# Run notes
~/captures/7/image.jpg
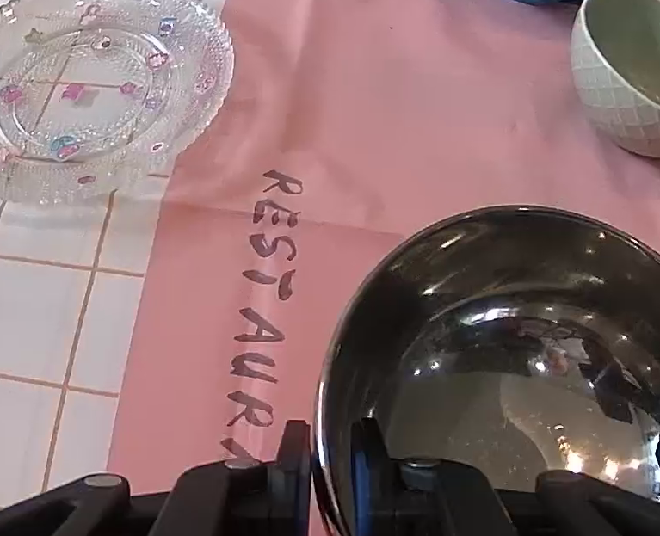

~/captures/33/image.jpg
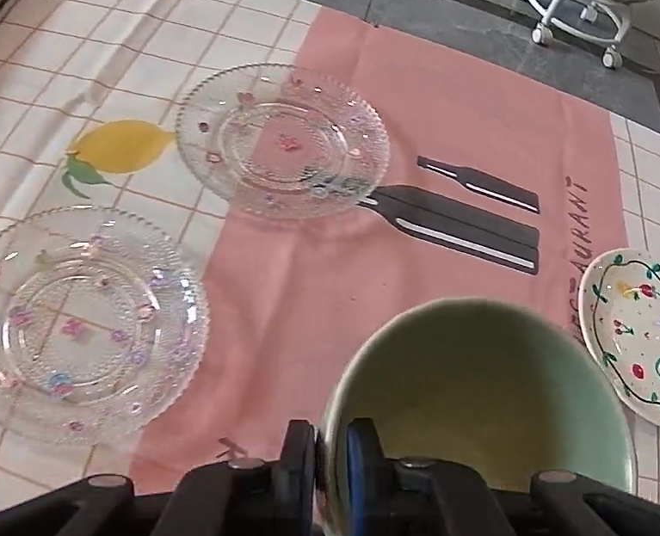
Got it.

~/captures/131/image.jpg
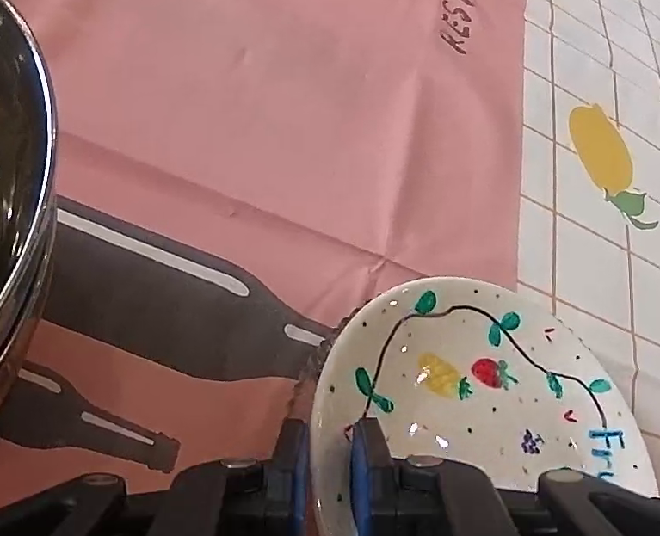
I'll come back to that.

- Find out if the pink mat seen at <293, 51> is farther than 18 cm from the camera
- yes
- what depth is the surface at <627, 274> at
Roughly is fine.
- 30 cm
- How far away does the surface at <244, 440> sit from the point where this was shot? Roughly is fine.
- 20 cm
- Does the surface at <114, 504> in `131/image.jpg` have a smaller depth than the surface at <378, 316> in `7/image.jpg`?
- yes
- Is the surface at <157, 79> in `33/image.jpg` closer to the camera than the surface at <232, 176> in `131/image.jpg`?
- no
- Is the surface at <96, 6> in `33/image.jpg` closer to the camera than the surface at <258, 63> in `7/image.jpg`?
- no
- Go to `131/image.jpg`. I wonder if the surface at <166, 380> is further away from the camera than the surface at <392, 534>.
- yes
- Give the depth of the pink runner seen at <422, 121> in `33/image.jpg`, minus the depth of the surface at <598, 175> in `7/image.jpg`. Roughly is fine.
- 21 cm
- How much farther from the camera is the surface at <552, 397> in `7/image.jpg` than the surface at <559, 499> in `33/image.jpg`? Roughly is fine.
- 9 cm
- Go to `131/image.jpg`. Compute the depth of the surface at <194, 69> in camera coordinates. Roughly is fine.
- 26 cm
